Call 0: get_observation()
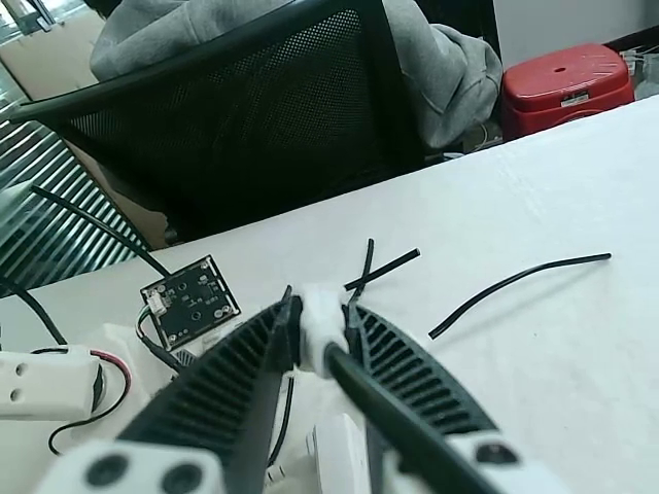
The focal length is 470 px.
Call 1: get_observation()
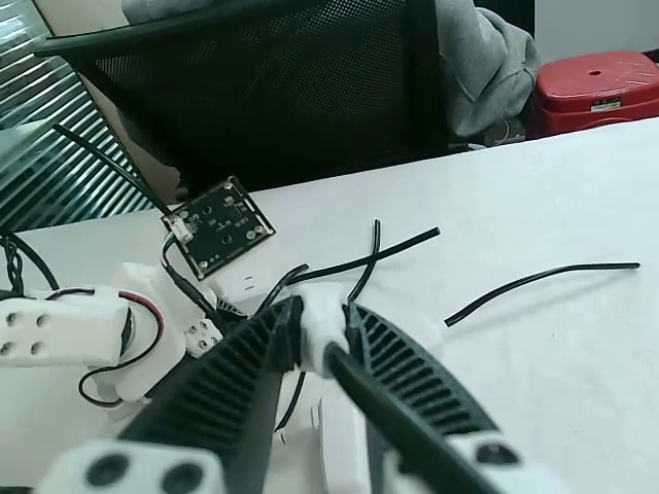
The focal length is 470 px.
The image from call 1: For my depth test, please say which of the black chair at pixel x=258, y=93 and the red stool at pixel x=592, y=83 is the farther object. The red stool, by depth.
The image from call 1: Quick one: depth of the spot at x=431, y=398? Around 9.1 cm.
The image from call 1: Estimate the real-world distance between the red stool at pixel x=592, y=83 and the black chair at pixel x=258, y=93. Around 64.3 cm, point to point.
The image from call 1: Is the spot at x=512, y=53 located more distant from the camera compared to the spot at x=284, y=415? yes
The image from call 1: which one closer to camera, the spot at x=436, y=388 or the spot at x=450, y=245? It looks like the spot at x=436, y=388 is nearer.
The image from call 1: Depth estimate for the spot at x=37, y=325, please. I'd say 19.5 cm.
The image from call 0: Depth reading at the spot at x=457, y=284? 33.3 cm, roughly.
